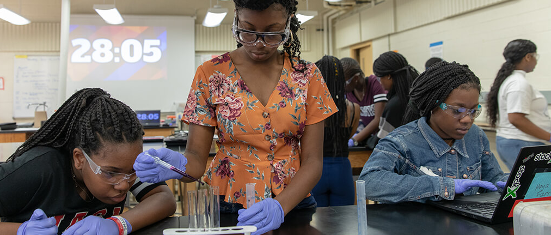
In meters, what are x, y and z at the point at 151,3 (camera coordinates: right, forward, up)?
(-2.21, 6.68, 2.02)

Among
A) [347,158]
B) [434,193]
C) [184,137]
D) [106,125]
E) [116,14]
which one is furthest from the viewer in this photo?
[116,14]

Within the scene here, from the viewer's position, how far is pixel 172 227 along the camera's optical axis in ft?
3.21

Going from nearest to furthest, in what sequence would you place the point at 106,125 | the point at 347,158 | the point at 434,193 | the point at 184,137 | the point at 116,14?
1. the point at 106,125
2. the point at 434,193
3. the point at 347,158
4. the point at 184,137
5. the point at 116,14

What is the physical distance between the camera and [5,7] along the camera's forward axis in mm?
4389

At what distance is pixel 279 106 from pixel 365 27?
5.45 meters

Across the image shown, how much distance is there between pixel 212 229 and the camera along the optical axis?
74 centimetres

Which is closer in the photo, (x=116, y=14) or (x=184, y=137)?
(x=184, y=137)

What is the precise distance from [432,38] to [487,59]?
32.6 inches

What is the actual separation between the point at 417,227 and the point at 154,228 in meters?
0.65

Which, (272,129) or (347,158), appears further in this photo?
(347,158)

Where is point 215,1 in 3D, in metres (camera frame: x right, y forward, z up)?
(-1.10, 6.93, 2.10)

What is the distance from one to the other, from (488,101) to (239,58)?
2421mm

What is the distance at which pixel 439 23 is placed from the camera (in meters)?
4.58

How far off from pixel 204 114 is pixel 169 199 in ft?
0.87

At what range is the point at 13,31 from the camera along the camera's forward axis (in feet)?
20.4

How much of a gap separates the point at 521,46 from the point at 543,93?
1098 mm

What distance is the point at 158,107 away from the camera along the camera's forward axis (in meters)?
6.65

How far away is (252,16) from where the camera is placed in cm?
101

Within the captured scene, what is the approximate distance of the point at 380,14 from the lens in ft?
18.7

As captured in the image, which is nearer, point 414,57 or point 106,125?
point 106,125

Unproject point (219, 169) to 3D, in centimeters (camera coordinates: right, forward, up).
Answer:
(-16, 109, -15)

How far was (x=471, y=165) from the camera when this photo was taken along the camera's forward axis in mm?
1342
